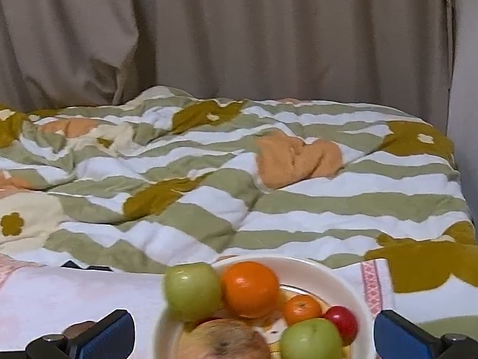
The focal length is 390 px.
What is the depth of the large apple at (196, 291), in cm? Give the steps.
Physical size ≈ 5.2 cm
Opposite edges: (164, 295), (222, 288)
Size in pixels = √((222 − 164)² + (295 − 288)²) = 58 px
Depth = focal length × physical size / size in pixels = 390 × 5.2 / 58 = 35.0 cm
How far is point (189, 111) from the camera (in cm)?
124.6
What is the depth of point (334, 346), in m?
0.30
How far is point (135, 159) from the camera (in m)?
1.05
